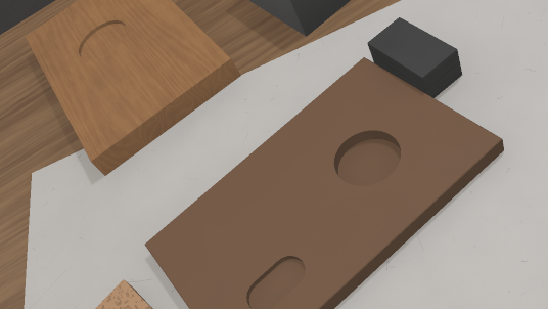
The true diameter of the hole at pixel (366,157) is 0.04m.
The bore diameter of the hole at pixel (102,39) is 0.05m.
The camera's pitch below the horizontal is 47°.
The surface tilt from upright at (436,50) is 90°.
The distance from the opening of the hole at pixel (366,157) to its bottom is 0.01m.
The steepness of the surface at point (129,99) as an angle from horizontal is 0°.
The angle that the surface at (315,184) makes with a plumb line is 90°.
